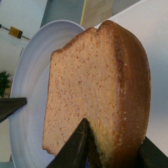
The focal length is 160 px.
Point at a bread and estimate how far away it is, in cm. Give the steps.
Location: (93, 79)
Edges: (91, 166), (107, 20)
Size in pixels = √((107 − 91)² + (166 − 20)²) = 147 px
Real size ≈ 8.0 cm
Distance from the camera = focal length × real size / size in pixels = 160 × 8.0 / 147 = 8.7 cm
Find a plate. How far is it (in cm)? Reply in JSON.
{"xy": [31, 111], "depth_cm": 24.5}
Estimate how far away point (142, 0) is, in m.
0.535
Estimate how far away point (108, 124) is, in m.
0.075
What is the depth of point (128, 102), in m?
0.069
